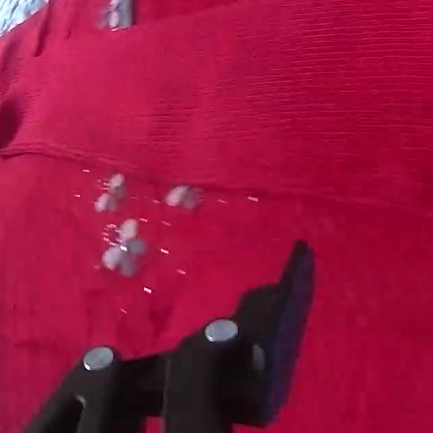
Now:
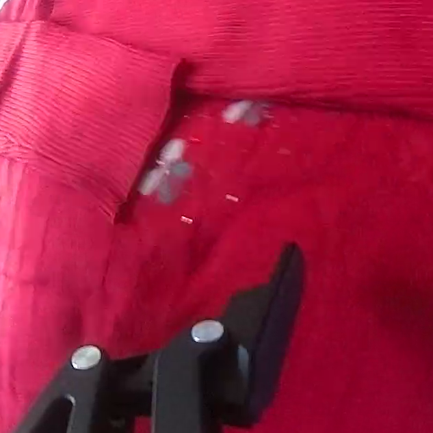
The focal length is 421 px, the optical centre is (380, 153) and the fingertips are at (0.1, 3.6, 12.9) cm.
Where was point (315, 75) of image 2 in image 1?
[239, 161]
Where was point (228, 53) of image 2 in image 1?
[162, 140]
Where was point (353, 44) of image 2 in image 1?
[271, 128]
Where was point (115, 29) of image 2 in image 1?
[64, 111]
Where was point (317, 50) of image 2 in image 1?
[239, 135]
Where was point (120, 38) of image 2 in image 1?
[69, 121]
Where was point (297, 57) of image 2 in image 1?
[222, 142]
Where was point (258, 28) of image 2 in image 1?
[187, 113]
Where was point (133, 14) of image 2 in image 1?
[78, 95]
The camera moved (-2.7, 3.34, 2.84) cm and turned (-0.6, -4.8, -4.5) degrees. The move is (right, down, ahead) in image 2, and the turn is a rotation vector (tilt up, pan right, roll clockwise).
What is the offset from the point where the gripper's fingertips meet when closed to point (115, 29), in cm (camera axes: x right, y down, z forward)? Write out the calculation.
Same point in image 1: (64, 111)
Lens distortion: too large to triangulate
Estimated depth: about 21.9 cm
Right of the camera: about -16.8 cm
Down from the camera: about -7.9 cm
From the fingertips = (right, down, depth) - fingertips = (-16.8, -7.9, 21.9) - (0.1, 3.6, 12.9) = (-16.9, -11.5, 9.0) cm
Would the fingertips close on that exact spot? no
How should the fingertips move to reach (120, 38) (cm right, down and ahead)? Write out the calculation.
Same point in image 1: (69, 121)
Lens distortion: too large to triangulate
Estimated depth: about 21.5 cm
Right of the camera: about -16.0 cm
Down from the camera: about -7.0 cm
From the fingertips = (right, down, depth) - fingertips = (-16.0, -7.0, 21.5) - (0.1, 3.6, 12.9) = (-16.1, -10.6, 8.6) cm
Would the fingertips close on that exact spot? no
